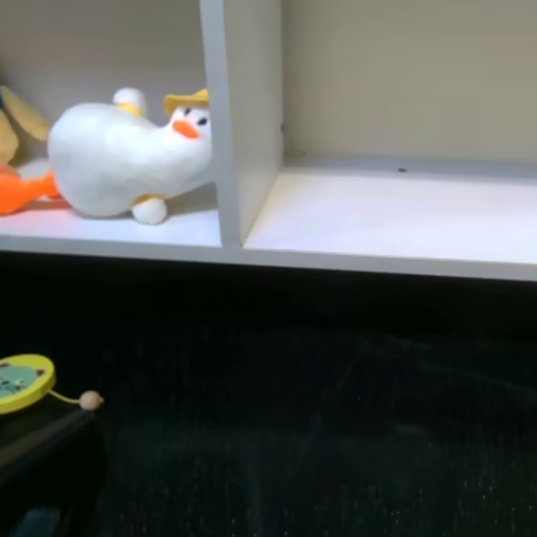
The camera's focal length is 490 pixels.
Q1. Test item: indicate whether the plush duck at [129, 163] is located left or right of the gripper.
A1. left

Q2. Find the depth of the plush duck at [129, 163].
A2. 313mm

